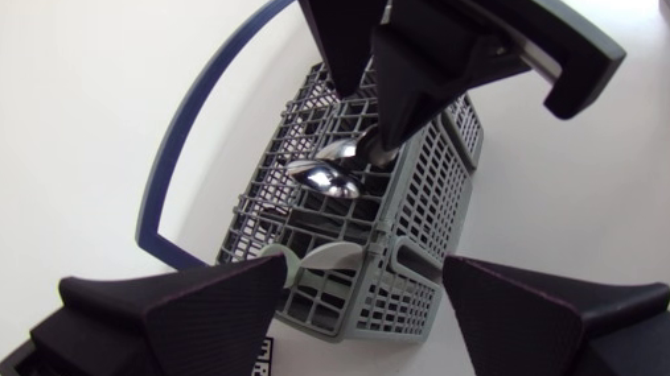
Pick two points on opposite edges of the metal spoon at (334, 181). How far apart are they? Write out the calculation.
Physical size ≈ 3.9 cm
Edge pixels: (291, 162), (361, 193)
Apparent size = √((361 − 291)² + (193 − 162)²) = 77 px
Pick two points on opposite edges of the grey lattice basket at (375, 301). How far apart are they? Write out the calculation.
Physical size ≈ 18.1 cm
Edge pixels: (253, 174), (458, 236)
Apparent size = √((458 − 253)² + (236 − 174)²) = 214 px
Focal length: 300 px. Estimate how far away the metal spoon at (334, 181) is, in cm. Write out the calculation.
Depth = focal length × physical size / apparent size = 300 × 3.9 / 77 = 15.2 cm
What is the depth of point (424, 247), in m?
0.196
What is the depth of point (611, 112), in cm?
20.7
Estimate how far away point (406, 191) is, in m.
0.171
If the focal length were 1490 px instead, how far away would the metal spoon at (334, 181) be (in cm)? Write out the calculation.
Depth = focal length × physical size / apparent size = 1490 × 3.9 / 77 = 75.5 cm
